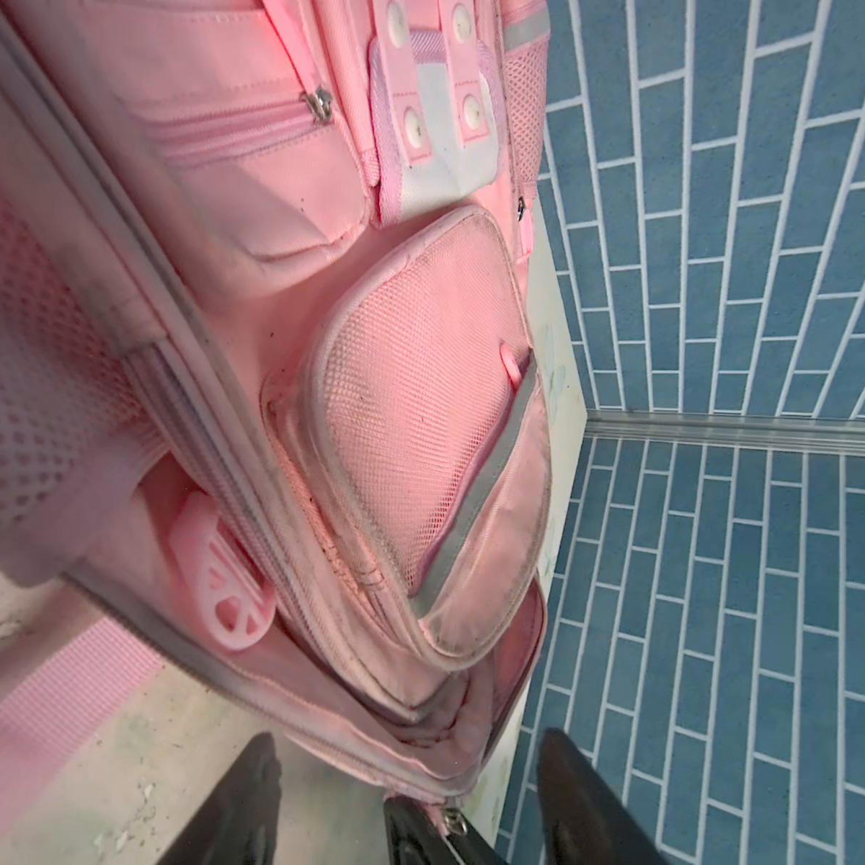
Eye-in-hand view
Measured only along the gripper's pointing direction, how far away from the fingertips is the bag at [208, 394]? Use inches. 1.5
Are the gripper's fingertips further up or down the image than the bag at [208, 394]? down
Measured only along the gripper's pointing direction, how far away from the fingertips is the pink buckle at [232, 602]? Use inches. 1.2
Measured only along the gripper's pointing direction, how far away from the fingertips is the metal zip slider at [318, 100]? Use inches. 5.2
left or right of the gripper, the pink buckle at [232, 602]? left
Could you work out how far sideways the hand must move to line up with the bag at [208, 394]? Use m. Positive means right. -0.041
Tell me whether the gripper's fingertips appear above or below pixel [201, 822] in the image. above
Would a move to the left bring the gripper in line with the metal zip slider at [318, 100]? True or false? true
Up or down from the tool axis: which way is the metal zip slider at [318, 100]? up
